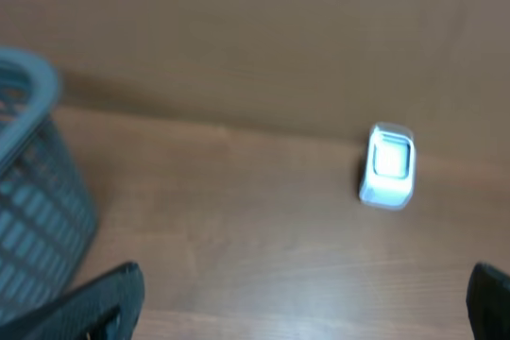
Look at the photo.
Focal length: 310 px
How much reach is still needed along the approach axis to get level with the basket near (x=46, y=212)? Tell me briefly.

Roughly 21.3 cm ahead of the tips.

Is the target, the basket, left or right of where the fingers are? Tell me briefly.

Left!

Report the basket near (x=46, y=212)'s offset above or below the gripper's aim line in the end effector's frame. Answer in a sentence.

It's 11.9 cm down in the gripper's frame.

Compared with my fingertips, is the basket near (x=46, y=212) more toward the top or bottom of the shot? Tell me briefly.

The basket near (x=46, y=212) is nearer the top of the shot than the fingertips.

